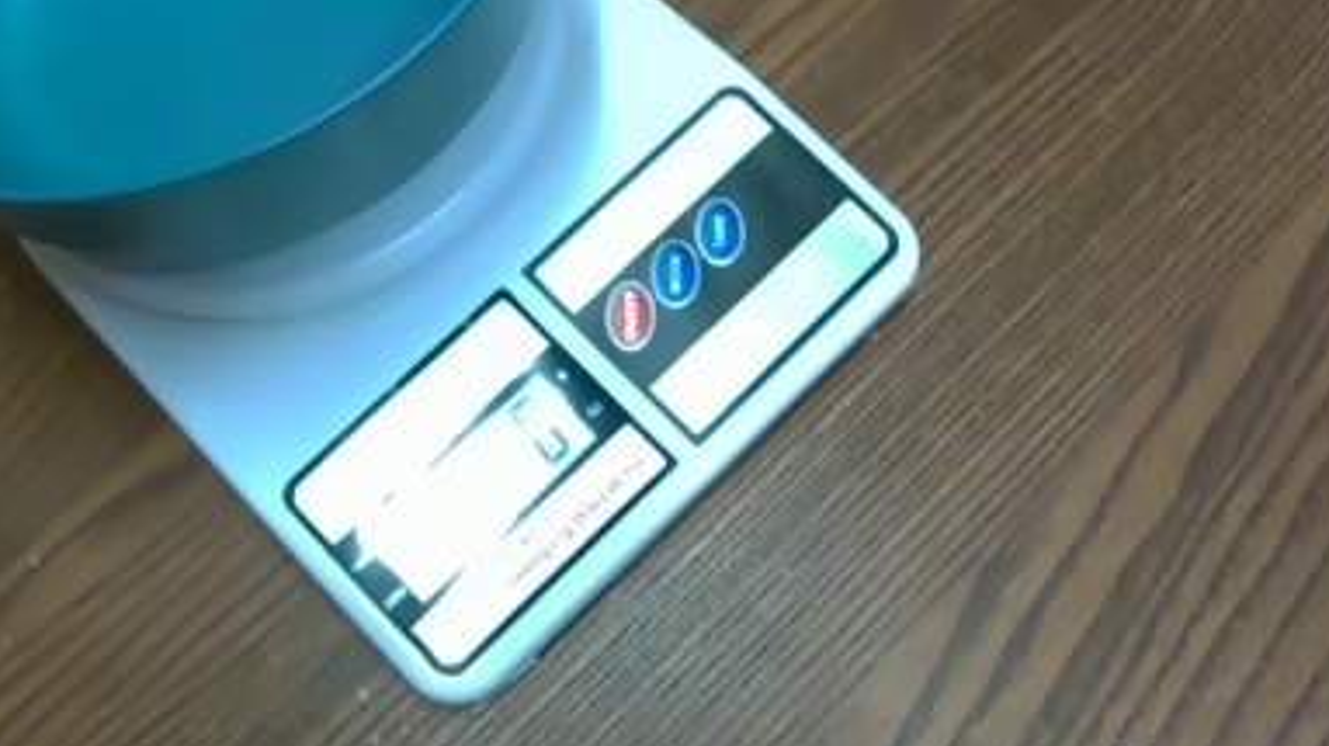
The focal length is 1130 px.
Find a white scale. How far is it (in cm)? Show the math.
Location: (470, 383)
Edges: (238, 491), (716, 47)
Span in the image = √((716 − 238)² + (491 − 47)²) = 652 px
True span ≈ 15.1 cm
Depth = focal length × true span ÷ span in the image = 1130 × 15.1 ÷ 652 = 26.2 cm
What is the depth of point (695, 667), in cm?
24.8
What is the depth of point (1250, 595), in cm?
24.2
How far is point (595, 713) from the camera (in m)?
0.247
